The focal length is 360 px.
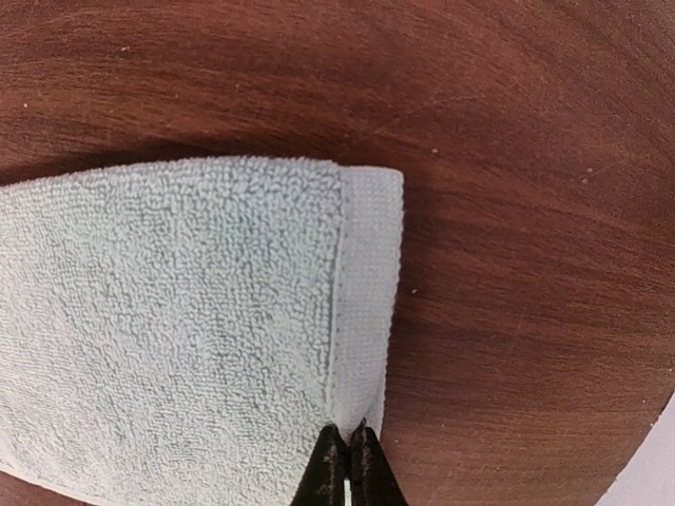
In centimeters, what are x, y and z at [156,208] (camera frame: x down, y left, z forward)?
(-1.0, 4.2, 7.3)

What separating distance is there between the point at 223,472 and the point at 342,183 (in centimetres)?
9.2

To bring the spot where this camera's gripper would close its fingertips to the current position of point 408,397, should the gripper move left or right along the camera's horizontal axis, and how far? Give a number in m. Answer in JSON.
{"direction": "right", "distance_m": 0.018}

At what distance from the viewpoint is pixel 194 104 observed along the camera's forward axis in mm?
76

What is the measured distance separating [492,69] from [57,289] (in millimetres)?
130

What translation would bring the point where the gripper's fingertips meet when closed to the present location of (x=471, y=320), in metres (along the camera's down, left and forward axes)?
(-0.035, -0.034, 0.001)

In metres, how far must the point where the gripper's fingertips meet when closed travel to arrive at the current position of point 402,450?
0.024

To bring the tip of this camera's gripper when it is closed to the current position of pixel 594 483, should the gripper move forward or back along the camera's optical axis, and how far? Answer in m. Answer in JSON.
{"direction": "forward", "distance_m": 0.031}

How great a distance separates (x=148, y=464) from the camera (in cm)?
9.1

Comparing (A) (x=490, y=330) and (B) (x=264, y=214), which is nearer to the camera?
(B) (x=264, y=214)

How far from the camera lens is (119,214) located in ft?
0.240

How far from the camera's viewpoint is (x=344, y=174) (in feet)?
0.242

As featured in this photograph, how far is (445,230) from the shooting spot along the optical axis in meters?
0.087

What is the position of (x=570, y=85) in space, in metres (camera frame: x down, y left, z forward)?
(-0.046, -0.064, 0.079)

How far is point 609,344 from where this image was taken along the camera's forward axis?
0.100m

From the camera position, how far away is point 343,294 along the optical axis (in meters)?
0.079

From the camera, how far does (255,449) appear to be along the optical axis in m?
0.089

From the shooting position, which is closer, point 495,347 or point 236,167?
point 236,167

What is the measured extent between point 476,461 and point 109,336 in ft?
0.416

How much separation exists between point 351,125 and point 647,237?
0.347 feet

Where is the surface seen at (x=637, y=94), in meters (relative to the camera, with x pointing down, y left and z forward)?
(-0.050, -0.095, 0.080)

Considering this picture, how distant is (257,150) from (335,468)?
0.246 ft

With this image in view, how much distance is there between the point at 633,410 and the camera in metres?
0.112

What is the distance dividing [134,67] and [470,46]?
86mm
